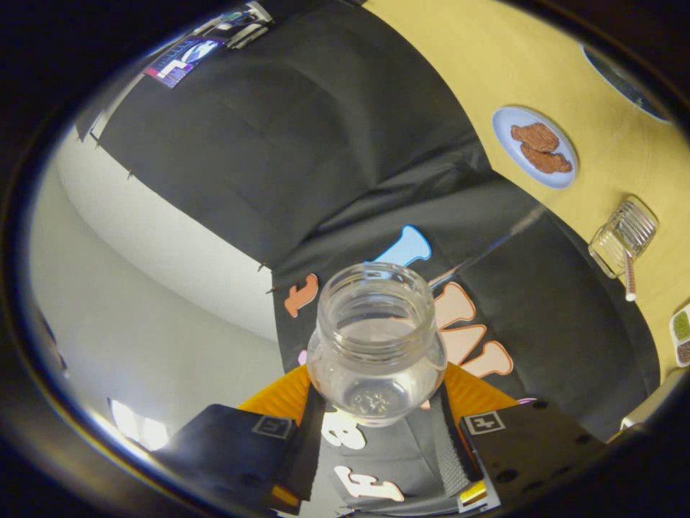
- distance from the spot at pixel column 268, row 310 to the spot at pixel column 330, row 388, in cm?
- 183.1 centimetres
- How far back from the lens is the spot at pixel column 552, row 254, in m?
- 0.460 metres
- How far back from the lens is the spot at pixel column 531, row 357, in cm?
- 40.0 centimetres
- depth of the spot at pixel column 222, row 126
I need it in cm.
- 55.1 centimetres
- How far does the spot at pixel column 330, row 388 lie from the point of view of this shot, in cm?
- 9.4 centimetres
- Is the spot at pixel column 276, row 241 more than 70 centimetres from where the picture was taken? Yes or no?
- yes
